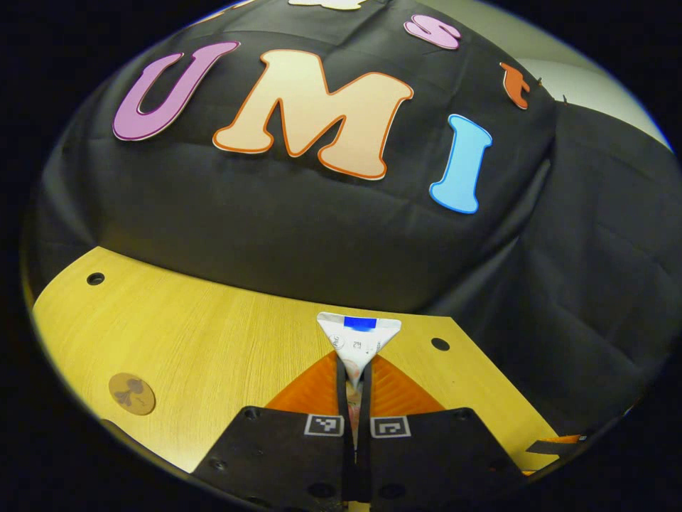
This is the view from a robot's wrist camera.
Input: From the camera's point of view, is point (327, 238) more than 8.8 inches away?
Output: yes
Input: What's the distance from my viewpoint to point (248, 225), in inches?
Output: 17.3 inches
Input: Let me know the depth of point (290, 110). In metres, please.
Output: 0.343 metres
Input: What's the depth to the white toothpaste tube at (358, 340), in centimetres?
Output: 12.7 centimetres
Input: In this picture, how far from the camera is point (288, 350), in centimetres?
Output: 38.4 centimetres
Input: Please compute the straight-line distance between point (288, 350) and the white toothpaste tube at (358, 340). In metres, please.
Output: 0.313 metres
